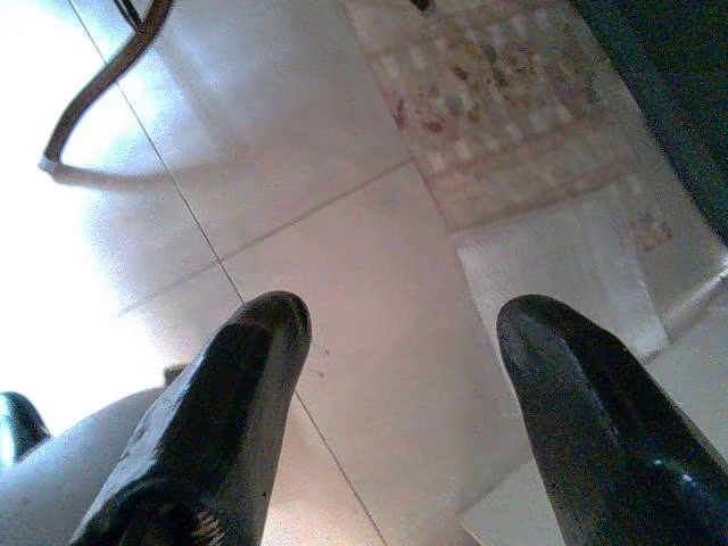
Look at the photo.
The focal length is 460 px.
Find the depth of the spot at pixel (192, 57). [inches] Depth: 26.6in.
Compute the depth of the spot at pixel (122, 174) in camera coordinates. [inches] Depth: 24.9in.
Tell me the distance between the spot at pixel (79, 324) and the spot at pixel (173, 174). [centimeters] 23.7cm or so.
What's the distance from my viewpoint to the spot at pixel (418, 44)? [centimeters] 75.9cm from the camera.
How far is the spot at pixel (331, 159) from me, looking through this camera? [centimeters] It's 70.0cm away.
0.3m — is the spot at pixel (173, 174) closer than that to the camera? Nope
